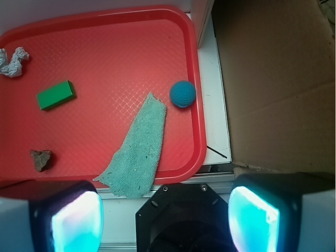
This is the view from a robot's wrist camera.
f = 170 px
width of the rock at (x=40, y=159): 1.0 inches
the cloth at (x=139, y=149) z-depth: 11.1 inches
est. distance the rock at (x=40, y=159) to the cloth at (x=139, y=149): 6.5 inches
